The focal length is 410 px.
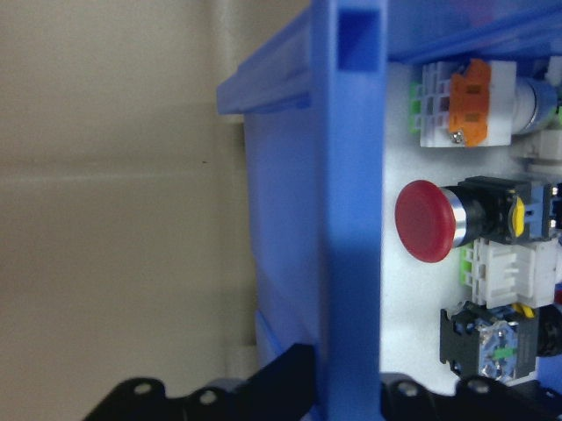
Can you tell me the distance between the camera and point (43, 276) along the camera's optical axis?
0.23 metres

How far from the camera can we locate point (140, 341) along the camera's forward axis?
250 mm

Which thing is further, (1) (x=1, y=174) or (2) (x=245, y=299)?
(2) (x=245, y=299)

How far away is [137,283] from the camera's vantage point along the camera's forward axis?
24.4 cm

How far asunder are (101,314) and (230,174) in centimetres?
11.4

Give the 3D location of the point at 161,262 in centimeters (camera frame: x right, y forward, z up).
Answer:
(-7.4, 24.4, -3.2)

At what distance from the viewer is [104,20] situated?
0.22 metres

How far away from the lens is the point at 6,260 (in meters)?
0.23

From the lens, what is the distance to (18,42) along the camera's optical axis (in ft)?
0.69

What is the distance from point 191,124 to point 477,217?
169mm

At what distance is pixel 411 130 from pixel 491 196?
2.34 inches

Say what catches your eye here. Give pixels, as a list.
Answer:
- red mushroom button [426, 220]

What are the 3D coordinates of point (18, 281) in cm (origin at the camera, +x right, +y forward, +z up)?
(-15.1, 22.9, -4.1)

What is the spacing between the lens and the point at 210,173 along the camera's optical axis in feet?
0.79

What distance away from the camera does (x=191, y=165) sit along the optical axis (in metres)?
0.24

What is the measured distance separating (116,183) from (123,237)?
3.2 centimetres
